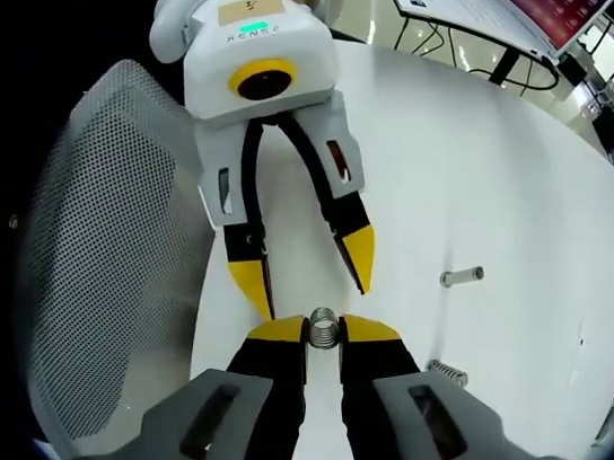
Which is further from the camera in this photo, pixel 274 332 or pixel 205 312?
pixel 205 312

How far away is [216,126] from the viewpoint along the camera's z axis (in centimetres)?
11.8

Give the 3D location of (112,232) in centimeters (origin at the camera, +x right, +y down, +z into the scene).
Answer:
(-17.1, 0.6, 15.8)

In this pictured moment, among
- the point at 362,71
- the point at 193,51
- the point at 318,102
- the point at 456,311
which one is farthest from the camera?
the point at 362,71

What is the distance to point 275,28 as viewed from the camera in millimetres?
60

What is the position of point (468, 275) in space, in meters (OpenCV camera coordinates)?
(0.131, 0.040, 0.160)

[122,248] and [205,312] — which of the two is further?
[205,312]

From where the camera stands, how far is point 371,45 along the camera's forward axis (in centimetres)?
31.6

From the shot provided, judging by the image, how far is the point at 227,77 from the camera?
7.2cm

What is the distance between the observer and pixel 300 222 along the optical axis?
232mm

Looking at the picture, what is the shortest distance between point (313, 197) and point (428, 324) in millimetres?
172

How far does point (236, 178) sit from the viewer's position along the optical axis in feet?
0.424

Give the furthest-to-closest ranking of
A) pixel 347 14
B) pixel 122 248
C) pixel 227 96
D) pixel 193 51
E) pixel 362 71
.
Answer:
pixel 347 14
pixel 362 71
pixel 122 248
pixel 227 96
pixel 193 51

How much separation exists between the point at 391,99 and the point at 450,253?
21.3 centimetres

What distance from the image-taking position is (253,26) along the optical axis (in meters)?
0.059

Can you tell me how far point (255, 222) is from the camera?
0.453 ft

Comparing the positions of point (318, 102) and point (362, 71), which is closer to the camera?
point (318, 102)

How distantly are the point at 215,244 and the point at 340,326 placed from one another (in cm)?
16.7

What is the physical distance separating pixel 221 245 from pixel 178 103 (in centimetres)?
14.7

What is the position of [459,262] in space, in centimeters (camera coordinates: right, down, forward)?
(15.9, 3.6, 21.3)

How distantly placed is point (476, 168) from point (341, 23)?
2.042 meters

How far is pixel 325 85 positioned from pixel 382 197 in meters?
0.158

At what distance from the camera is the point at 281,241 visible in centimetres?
22.7
